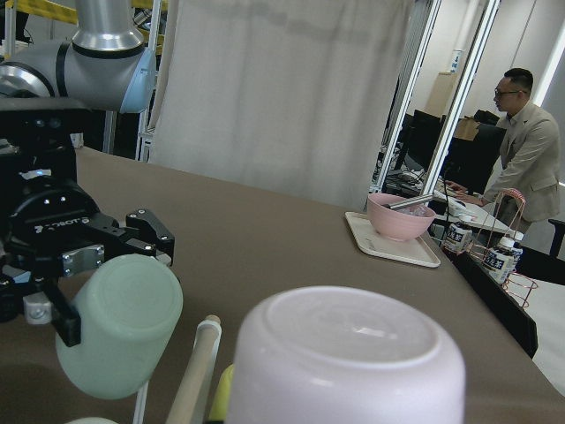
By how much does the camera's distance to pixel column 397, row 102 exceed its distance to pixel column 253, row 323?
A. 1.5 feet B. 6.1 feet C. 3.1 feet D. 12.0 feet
B
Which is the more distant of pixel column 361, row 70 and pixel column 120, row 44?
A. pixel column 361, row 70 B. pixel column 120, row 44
A
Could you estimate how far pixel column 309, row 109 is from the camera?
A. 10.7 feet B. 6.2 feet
B
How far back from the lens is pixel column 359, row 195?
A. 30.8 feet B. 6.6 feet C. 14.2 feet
B
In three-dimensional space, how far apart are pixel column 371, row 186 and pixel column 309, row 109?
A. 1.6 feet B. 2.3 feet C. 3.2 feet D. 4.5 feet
A
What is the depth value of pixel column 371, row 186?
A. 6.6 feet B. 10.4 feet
A
